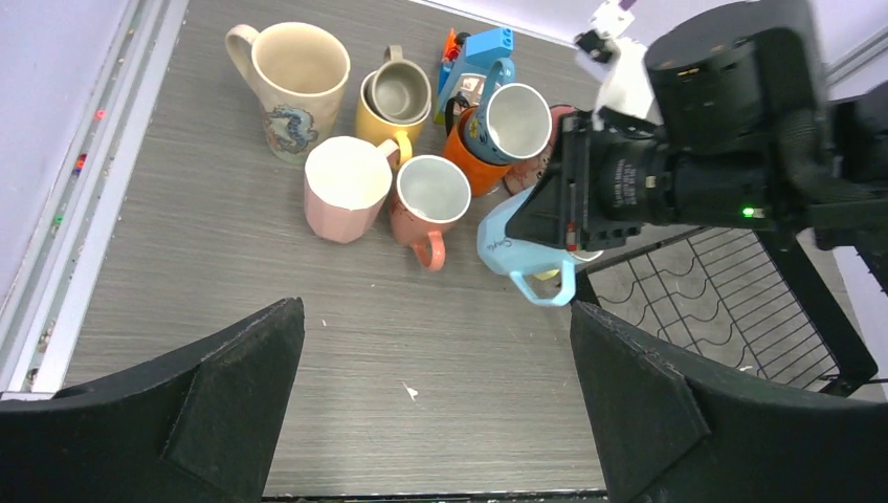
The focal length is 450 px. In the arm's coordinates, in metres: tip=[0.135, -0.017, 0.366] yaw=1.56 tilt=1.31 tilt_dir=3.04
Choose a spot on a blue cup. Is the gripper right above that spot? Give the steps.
Blue cup: at (507, 130)
Going straight down, the gripper lands at: (333, 411)
Offset right in the image: about 0.148 m
Offset up in the image: about 0.285 m
Image right, in the arm's axes = (cos(yaw), sin(yaw)) = (cos(1.56), sin(1.56)) = (0.011, 1.000)
Image up, in the arm's axes = (-sin(yaw), cos(yaw)) = (-1.000, 0.011)
Move = offset right * image right + offset up * image up = 0.148 * (0.011, 1.000) + 0.285 * (-1.000, 0.011) = (-0.283, 0.151) m
Target = tip + move = (0.135, -0.017) + (-0.283, 0.151) = (-0.148, 0.134) m
Distance to move = sqrt((-0.283)^2 + 0.151^2) = 0.321 m
Lined up (within 0.02 m)? 0.321 >= 0.02, so no
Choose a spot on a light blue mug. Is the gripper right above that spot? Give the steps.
Light blue mug: at (519, 259)
Going straight down, the gripper lands at: (333, 411)
Offset right in the image: about 0.142 m
Offset up in the image: about 0.123 m
Image right, in the arm's axes = (cos(yaw), sin(yaw)) = (cos(1.56), sin(1.56)) = (0.011, 1.000)
Image up, in the arm's axes = (-sin(yaw), cos(yaw)) = (-1.000, 0.011)
Move = offset right * image right + offset up * image up = 0.142 * (0.011, 1.000) + 0.123 * (-1.000, 0.011) = (-0.121, 0.143) m
Target = tip + move = (0.135, -0.017) + (-0.121, 0.143) = (0.014, 0.126) m
Distance to move = sqrt((-0.121)^2 + 0.143^2) = 0.187 m
Lined up (within 0.02 m)? 0.187 >= 0.02, so no
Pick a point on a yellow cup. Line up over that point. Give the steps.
Yellow cup: at (374, 130)
Going straight down, the gripper lands at: (333, 411)
Offset right in the image: about 0.009 m
Offset up in the image: about 0.289 m
Image right, in the arm's axes = (cos(yaw), sin(yaw)) = (cos(1.56), sin(1.56)) = (0.011, 1.000)
Image up, in the arm's axes = (-sin(yaw), cos(yaw)) = (-1.000, 0.011)
Move = offset right * image right + offset up * image up = 0.009 * (0.011, 1.000) + 0.289 * (-1.000, 0.011) = (-0.289, 0.012) m
Target = tip + move = (0.135, -0.017) + (-0.289, 0.012) = (-0.154, -0.005) m
Distance to move = sqrt((-0.289)^2 + 0.012^2) = 0.289 m
Lined up already (within 0.02 m)? 0.289 >= 0.02, so no
